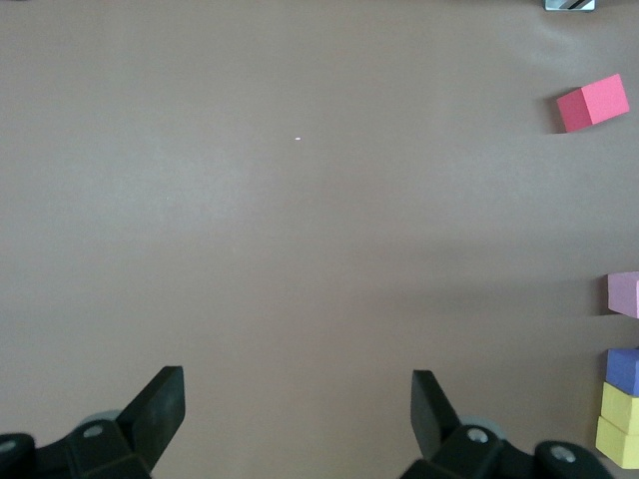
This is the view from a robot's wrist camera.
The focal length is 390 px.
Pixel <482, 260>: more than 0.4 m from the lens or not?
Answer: yes
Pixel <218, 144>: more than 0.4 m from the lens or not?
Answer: yes
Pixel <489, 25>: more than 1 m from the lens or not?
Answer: no
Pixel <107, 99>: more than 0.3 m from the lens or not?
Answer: yes
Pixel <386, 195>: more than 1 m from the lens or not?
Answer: no
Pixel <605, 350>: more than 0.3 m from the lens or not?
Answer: yes
